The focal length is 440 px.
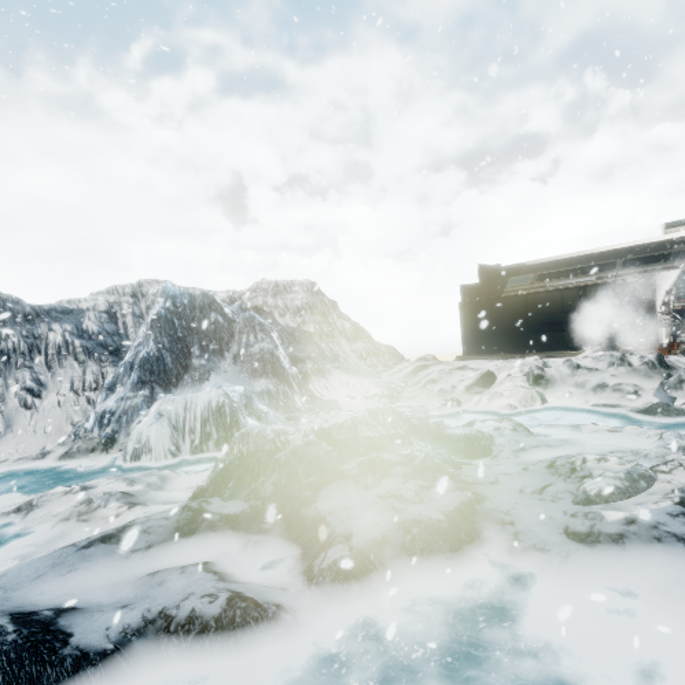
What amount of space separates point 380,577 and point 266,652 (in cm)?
125

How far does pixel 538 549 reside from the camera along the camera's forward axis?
4.42m

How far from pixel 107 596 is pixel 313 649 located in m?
2.33

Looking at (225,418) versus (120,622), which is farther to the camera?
(225,418)

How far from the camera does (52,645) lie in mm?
3571

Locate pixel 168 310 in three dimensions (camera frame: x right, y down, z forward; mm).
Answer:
(-6507, -1133, 17308)

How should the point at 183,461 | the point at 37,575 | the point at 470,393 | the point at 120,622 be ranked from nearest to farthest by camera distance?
the point at 120,622 < the point at 37,575 < the point at 183,461 < the point at 470,393

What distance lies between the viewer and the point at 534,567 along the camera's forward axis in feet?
13.9

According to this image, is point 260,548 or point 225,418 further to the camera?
point 225,418

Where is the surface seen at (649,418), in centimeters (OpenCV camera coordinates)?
(718, 178, 959)

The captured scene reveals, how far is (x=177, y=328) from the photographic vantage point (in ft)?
55.2

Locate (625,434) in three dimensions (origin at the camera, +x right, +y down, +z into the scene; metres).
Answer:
(5.73, 1.88, 8.35)

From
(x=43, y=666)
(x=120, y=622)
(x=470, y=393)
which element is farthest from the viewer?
(x=470, y=393)

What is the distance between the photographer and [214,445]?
35.3 ft

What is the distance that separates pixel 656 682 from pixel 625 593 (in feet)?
3.00

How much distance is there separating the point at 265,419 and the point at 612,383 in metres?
10.0

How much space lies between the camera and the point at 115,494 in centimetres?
742

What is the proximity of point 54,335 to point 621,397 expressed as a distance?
1895cm

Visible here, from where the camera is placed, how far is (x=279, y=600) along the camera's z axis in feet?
13.5

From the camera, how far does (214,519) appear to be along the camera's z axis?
6.08 m

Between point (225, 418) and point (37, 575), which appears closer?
point (37, 575)

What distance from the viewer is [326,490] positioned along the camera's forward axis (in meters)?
6.08

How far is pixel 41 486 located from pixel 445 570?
932 centimetres
